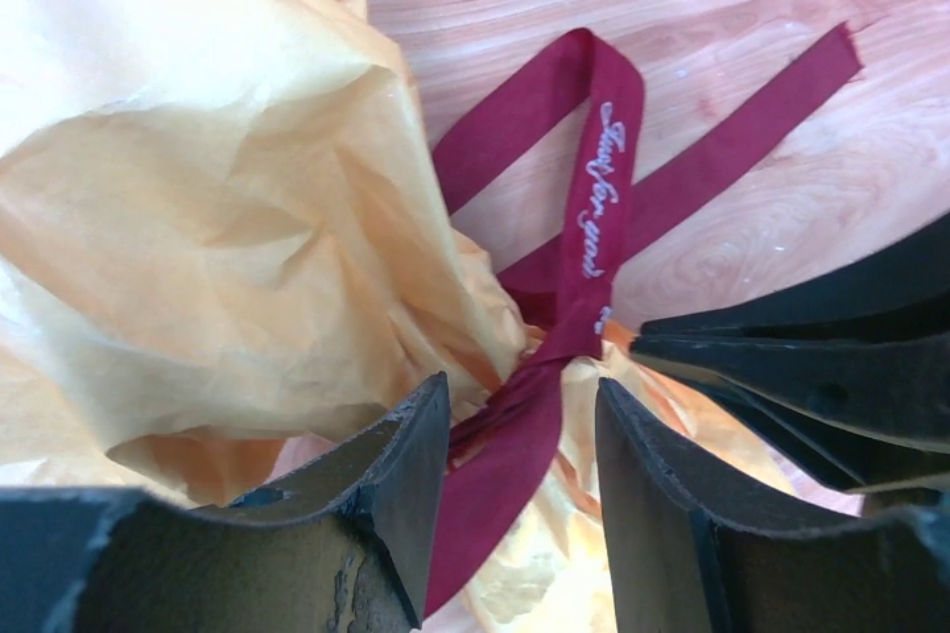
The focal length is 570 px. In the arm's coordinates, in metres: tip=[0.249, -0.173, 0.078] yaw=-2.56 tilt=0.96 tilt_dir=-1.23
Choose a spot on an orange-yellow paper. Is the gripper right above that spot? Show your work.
Orange-yellow paper: at (223, 282)
Spot straight below the gripper: (515, 387)
Gap right in the picture: about -0.066 m
Gap up in the picture: about 0.022 m
Picture right, in the arm's axes = (cos(yaw), sin(yaw)) = (cos(-2.56), sin(-2.56)) = (-0.836, -0.549)
Picture up, in the arm's axes = (-sin(yaw), cos(yaw)) = (0.549, -0.836)
Move = gap right * picture right + gap up * picture up = -0.066 * (-0.836, -0.549) + 0.022 * (0.549, -0.836) = (0.067, 0.018) m
Target = tip + move = (0.249, -0.173) + (0.067, 0.018) = (0.316, -0.155) m
Length of the move = sqrt(0.067^2 + 0.018^2) = 0.069 m
Lined up (within 0.02 m)? 0.069 >= 0.02, so no
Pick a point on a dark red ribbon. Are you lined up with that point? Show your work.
Dark red ribbon: at (620, 216)
Spot straight below the gripper: (515, 387)
Gap right in the picture: about 0.049 m
Gap up in the picture: about 0.056 m
Picture right, in the arm's axes = (cos(yaw), sin(yaw)) = (cos(-2.56), sin(-2.56)) = (-0.836, -0.549)
Picture up, in the arm's axes = (-sin(yaw), cos(yaw)) = (0.549, -0.836)
Move = gap right * picture right + gap up * picture up = 0.049 * (-0.836, -0.549) + 0.056 * (0.549, -0.836) = (-0.010, -0.074) m
Target = tip + move = (0.249, -0.173) + (-0.010, -0.074) = (0.239, -0.247) m
Length of the move = sqrt((-0.010)^2 + (-0.074)^2) = 0.075 m
Lined up (within 0.02 m)? 0.075 >= 0.02, so no
